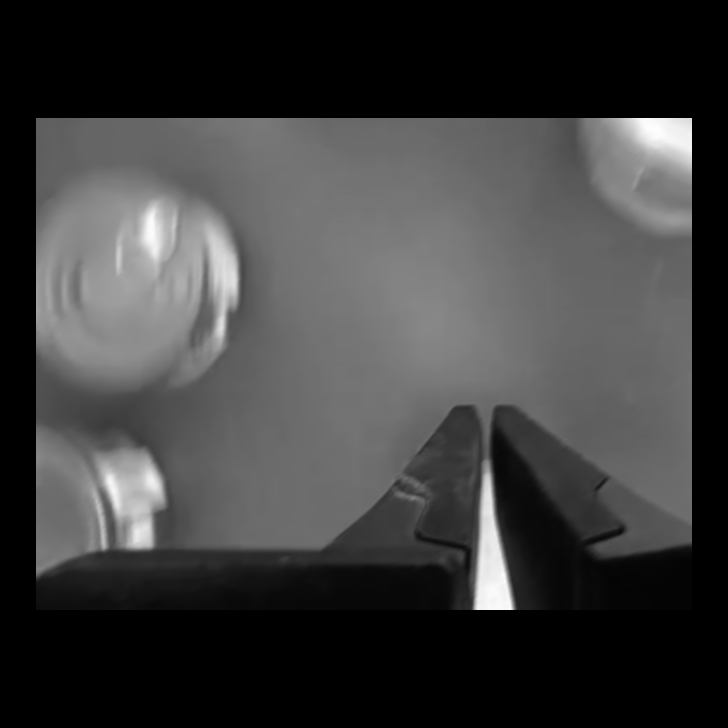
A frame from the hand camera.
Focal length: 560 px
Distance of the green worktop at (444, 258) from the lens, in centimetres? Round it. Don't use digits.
twenty-four centimetres

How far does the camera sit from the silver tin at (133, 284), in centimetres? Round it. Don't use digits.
twenty-six centimetres

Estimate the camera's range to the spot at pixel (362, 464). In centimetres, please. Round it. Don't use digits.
twenty-five centimetres

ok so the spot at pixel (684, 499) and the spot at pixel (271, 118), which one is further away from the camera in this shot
the spot at pixel (271, 118)

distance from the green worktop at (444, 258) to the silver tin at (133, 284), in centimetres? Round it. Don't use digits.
fourteen centimetres

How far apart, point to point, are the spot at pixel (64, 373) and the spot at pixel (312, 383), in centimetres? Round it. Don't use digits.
fourteen centimetres

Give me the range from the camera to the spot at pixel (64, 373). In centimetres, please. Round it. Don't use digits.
thirty-one centimetres

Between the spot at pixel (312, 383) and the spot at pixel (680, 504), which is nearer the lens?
the spot at pixel (680, 504)

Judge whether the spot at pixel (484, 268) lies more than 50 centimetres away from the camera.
no

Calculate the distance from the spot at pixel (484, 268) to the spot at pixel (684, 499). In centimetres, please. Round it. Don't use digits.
thirteen centimetres

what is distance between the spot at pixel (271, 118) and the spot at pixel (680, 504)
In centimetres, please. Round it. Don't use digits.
twenty-five centimetres

